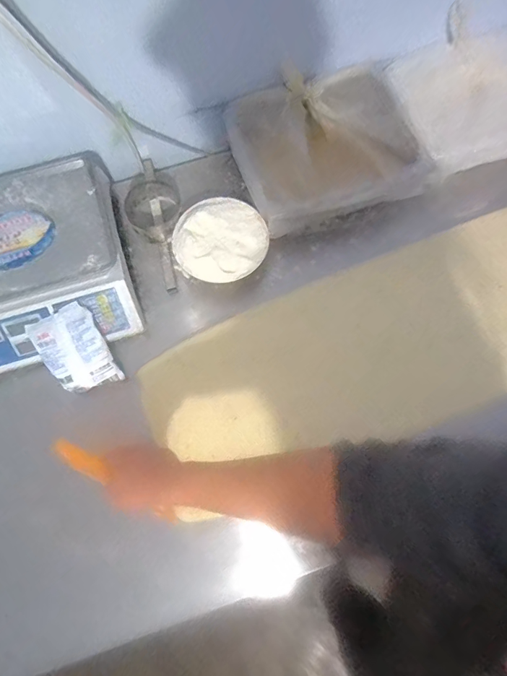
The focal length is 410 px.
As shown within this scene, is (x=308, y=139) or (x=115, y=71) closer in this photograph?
(x=115, y=71)

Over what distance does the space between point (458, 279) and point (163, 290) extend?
53.8 centimetres

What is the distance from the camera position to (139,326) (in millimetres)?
703

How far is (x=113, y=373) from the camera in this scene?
67.9 cm

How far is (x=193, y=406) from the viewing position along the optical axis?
68.9 cm

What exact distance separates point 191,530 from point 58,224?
0.551 m

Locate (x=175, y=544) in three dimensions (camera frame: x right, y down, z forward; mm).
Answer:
(-127, 334, 658)

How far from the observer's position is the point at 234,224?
0.722 m

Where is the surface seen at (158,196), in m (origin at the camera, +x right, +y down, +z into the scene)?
(-0.181, -0.270, 0.773)

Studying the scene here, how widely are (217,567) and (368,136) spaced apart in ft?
2.563

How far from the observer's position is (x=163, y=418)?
2.222 feet

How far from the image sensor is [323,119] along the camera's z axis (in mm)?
749

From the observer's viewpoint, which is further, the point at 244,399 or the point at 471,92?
the point at 471,92

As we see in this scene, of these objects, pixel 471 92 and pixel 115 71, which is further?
pixel 471 92

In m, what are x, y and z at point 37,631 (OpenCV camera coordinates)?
(-0.393, 0.536, 0.741)

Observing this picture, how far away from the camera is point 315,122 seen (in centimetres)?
75.1

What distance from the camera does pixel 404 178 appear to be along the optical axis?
744 millimetres

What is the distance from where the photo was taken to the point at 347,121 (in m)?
0.738

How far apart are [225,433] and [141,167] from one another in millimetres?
549

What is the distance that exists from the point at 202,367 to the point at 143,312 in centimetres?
14.9

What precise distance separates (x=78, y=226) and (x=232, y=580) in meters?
0.623
